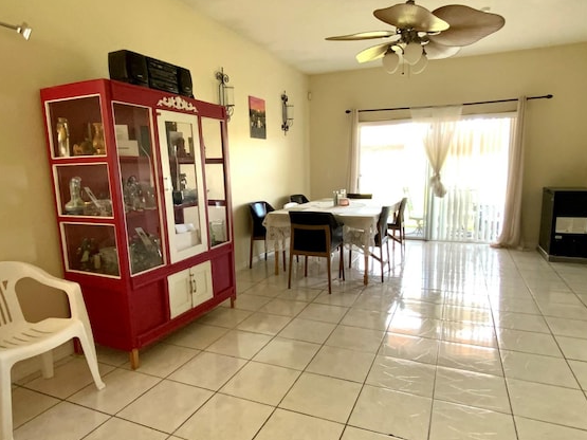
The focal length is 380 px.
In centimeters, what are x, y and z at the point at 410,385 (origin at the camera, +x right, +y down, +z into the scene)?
(66, 94, 211)

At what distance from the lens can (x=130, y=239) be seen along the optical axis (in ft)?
7.70

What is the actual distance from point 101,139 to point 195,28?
1.92 metres

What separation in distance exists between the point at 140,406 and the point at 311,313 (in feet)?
5.07

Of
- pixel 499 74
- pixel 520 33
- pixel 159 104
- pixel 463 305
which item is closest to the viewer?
pixel 159 104

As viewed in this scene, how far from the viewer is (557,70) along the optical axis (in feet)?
16.4

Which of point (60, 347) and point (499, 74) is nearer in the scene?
point (60, 347)

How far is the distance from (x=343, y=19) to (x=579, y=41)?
3.25 m

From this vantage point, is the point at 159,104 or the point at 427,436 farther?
the point at 159,104

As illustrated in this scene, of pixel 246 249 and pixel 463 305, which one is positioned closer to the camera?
pixel 463 305

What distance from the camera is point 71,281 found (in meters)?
2.29

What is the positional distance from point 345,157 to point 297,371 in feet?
14.7

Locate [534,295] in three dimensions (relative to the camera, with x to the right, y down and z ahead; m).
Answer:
(2.22, 0.70, 3.45)

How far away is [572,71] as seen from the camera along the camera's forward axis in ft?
16.2

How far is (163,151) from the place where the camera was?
253cm

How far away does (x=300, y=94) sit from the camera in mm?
6010

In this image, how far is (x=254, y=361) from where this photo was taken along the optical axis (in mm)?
2429

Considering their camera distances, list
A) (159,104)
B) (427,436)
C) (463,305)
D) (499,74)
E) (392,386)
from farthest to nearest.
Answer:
(499,74)
(463,305)
(159,104)
(392,386)
(427,436)

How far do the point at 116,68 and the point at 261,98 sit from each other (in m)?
2.59

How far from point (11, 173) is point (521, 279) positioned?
4.48 m

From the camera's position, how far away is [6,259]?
7.21 ft

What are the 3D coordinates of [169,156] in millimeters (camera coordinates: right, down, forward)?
(-851, -438, 2600)

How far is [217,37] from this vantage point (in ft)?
12.9
